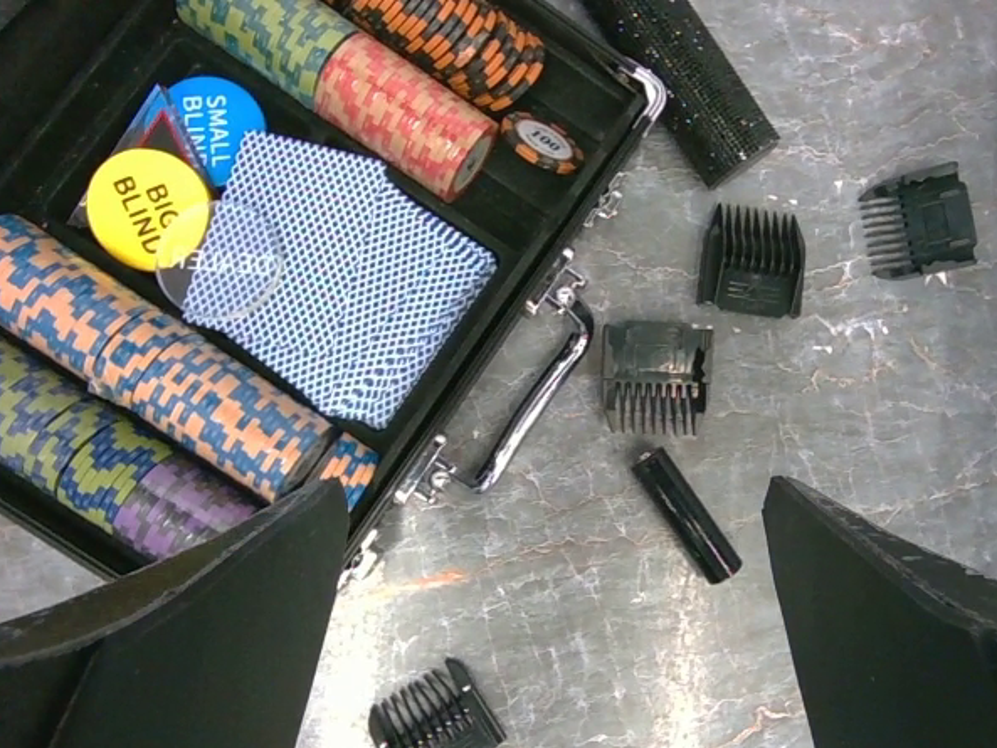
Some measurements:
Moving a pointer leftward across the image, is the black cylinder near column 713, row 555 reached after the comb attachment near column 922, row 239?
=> yes
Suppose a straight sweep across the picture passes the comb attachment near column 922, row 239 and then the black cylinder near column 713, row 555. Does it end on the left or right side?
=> left
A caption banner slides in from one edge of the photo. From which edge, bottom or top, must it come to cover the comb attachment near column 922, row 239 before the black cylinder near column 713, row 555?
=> top
